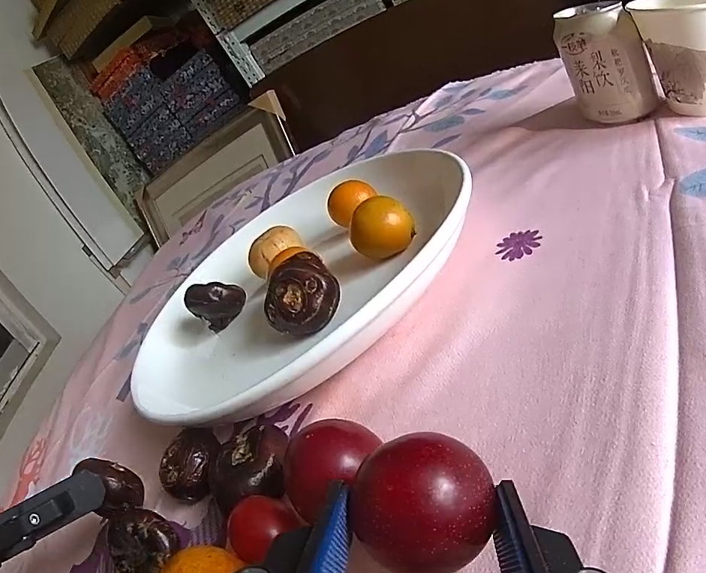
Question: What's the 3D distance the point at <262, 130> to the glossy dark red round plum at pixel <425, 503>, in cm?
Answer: 128.2 centimetres

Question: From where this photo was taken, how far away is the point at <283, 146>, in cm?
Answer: 124.5 centimetres

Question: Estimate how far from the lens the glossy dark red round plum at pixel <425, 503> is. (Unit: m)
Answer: 0.094 metres

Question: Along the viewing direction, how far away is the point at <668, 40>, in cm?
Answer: 21.9 centimetres

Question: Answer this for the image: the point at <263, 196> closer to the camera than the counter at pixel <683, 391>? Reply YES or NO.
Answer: NO

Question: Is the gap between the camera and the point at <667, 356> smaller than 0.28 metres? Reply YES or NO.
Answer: YES

